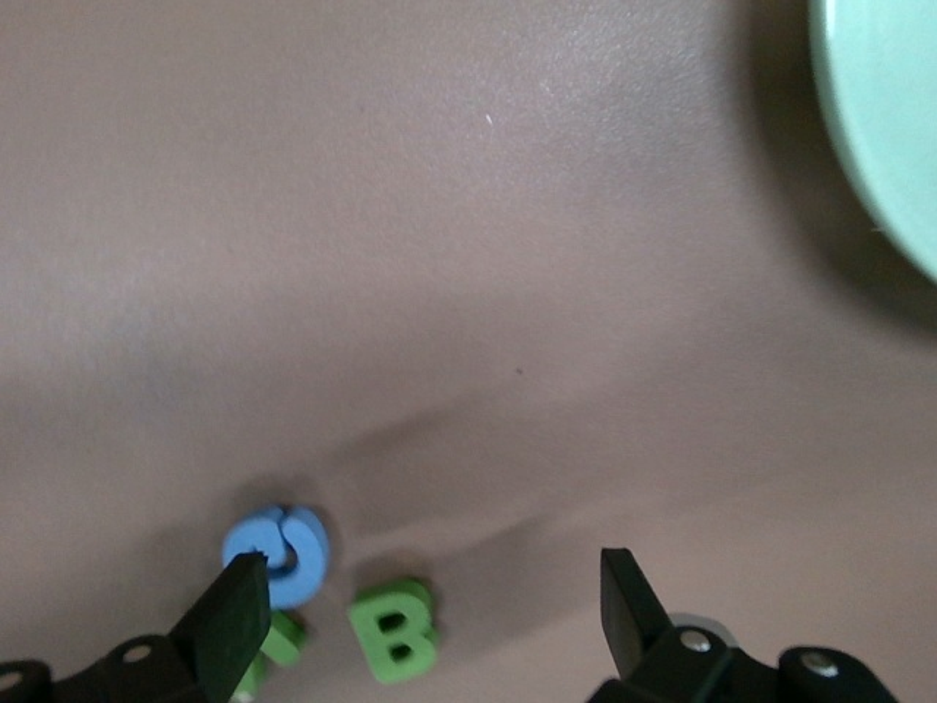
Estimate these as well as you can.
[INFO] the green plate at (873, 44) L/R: right
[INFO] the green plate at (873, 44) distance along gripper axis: 0.7 centimeters
